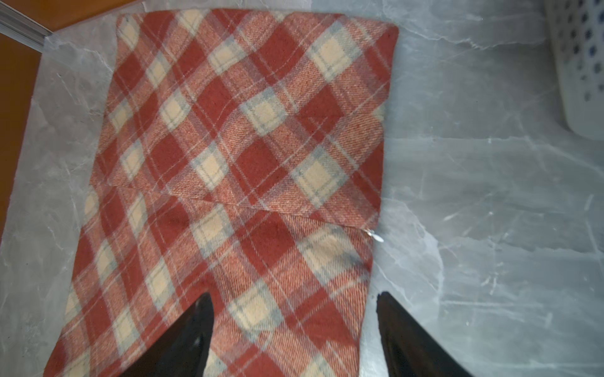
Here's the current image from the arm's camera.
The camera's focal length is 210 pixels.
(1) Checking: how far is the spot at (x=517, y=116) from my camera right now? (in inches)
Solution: 6.7 inches
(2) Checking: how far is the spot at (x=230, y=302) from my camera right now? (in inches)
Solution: 8.4 inches
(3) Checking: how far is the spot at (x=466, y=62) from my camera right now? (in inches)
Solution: 7.4 inches
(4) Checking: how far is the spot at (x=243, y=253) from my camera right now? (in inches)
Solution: 8.7 inches
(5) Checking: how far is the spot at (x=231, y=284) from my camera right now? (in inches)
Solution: 8.6 inches
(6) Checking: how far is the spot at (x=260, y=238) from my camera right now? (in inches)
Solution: 8.6 inches
